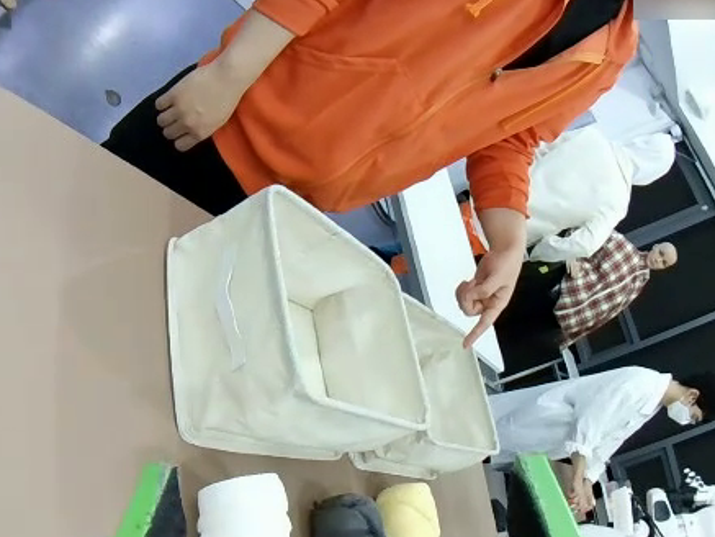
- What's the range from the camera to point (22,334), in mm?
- Approximately 394mm.
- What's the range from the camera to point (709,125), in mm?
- Approximately 3760mm.
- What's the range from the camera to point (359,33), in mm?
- Approximately 612mm.
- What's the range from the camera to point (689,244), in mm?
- Approximately 3792mm.
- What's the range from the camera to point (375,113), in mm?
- Approximately 661mm.
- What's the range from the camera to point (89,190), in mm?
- Approximately 520mm.
